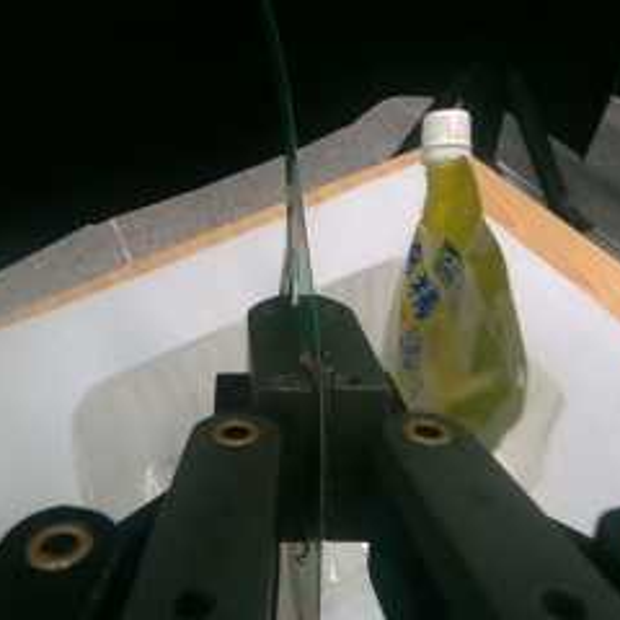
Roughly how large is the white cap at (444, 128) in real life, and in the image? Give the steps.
Real size ~ 2.1 cm
Opposite edges: (443, 109), (447, 158)
Size in pixels = sqrt((447 - 443)**2 + (158 - 109)**2) = 49 px
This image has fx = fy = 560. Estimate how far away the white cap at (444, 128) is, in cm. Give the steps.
Distance from the camera = focal length * real size / size in pixels = 560 * 2.1 / 49 = 24.0 cm
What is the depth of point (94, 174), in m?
1.286
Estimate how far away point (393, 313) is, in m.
0.300
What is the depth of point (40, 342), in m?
0.475
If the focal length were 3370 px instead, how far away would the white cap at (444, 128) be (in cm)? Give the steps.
Distance from the camera = focal length * real size / size in pixels = 3370 * 2.1 / 49 = 144.4 cm
